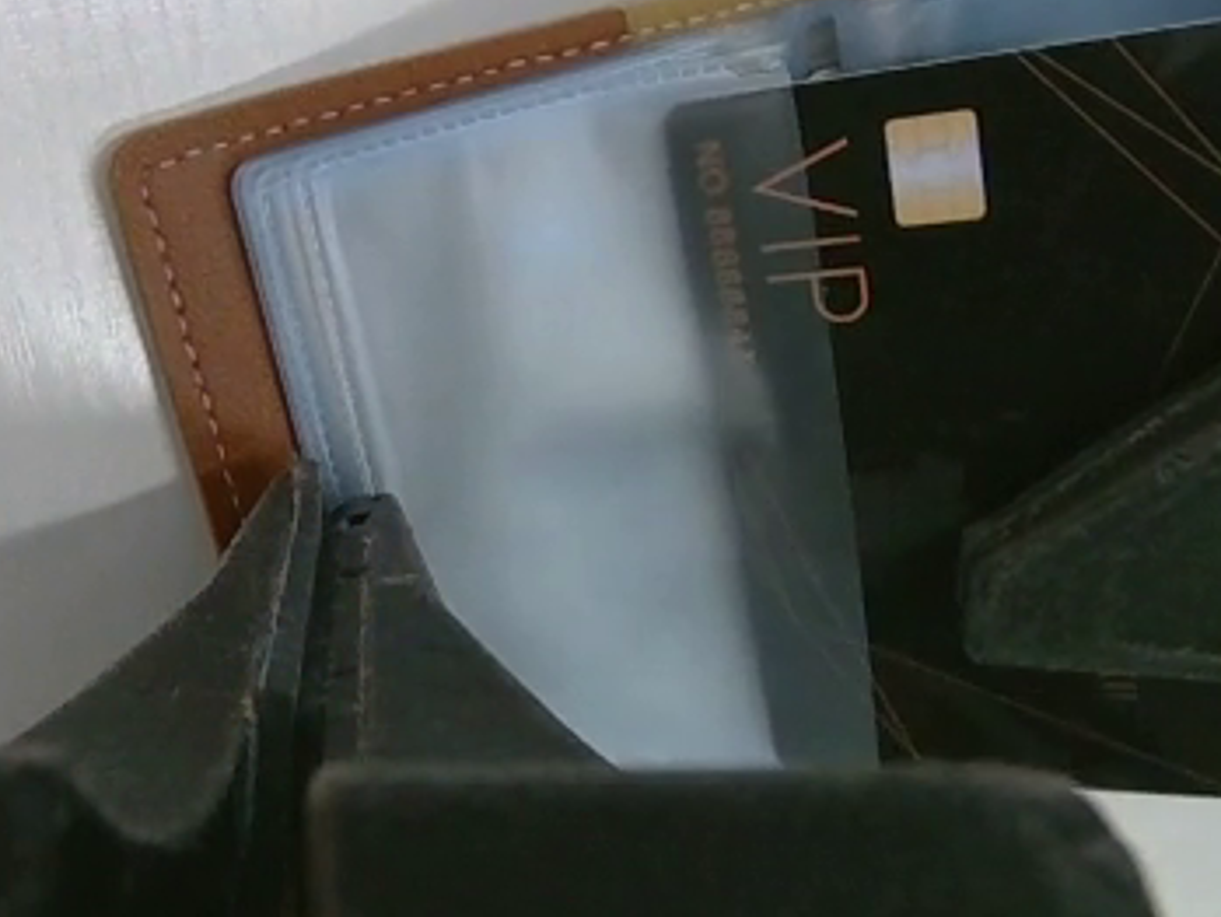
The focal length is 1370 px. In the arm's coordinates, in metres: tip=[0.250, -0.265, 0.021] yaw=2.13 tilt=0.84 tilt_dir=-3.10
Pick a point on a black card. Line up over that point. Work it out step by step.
Black card: at (1009, 239)
Going straight down, the gripper lands at: (314, 505)
Gap right in the image ~ 0.055 m
Gap up in the image ~ 0.032 m
Image right, in the arm's axes = (cos(yaw), sin(yaw)) = (cos(2.13), sin(2.13)) = (-0.531, 0.848)
Image up, in the arm's axes = (-sin(yaw), cos(yaw)) = (-0.848, -0.531)
Move = gap right * image right + gap up * image up = 0.055 * (-0.531, 0.848) + 0.032 * (-0.848, -0.531) = (-0.056, 0.030) m
New position = tip + move = (0.250, -0.265) + (-0.056, 0.030) = (0.194, -0.235) m
Length of the move = sqrt((-0.056)**2 + 0.030**2) = 0.064 m
Lined up before the move (within 0.02 m)? 0.064 >= 0.02, so no
